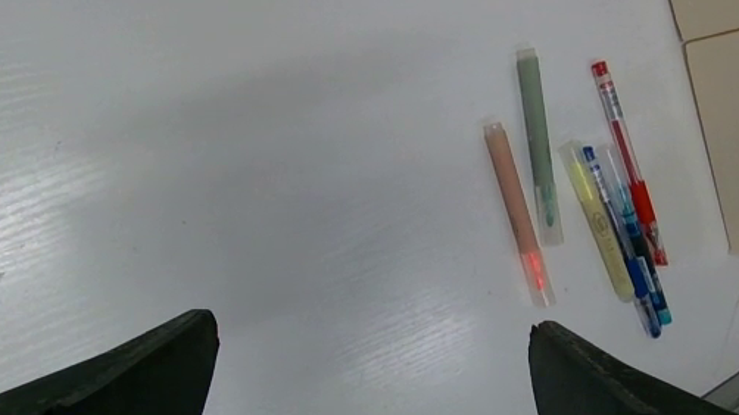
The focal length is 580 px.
the grey-green pen at (529, 66) lateral side relative to the gripper:
right
the blue pen at (633, 262) offset left or right of the gripper (inches):
right: 6.6
the blue pen at (633, 262) distance from viewpoint (inches):
15.5
the grey-green pen at (529, 66) forward separation from the jaw tips along the gripper's pointing direction (inches):
8.8
